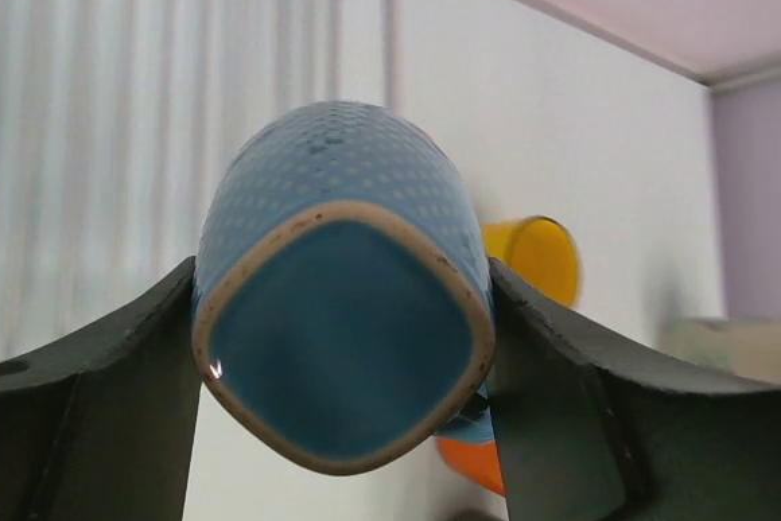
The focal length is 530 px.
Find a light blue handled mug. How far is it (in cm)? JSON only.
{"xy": [342, 327], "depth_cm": 9.4}
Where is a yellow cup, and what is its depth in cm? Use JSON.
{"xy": [533, 244], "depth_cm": 45.3}
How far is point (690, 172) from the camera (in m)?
0.727
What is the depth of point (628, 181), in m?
0.640
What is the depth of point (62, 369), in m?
0.077
